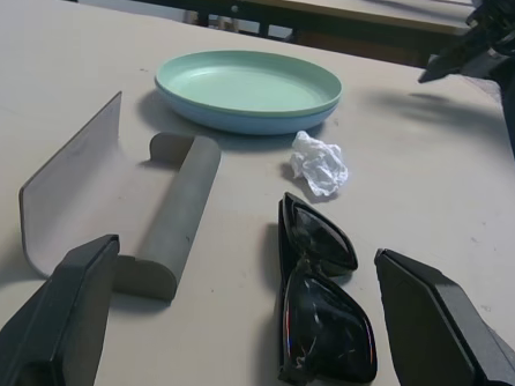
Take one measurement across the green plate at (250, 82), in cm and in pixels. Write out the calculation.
True span ≈ 19.2 cm
Edge pixels: (157, 74), (341, 91)
Span in the image = √((341 - 157)² + (91 - 74)²) = 185 px
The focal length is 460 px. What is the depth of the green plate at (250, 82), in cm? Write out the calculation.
Distance from the camera = focal length × true span / span in the image = 460 × 19.2 / 185 = 47.7 cm
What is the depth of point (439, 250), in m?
0.313
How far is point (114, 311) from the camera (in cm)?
24.3
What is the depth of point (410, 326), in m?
0.105
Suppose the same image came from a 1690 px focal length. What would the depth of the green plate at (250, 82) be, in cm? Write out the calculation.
Distance from the camera = focal length × true span / span in the image = 1690 × 19.2 / 185 = 175.4 cm
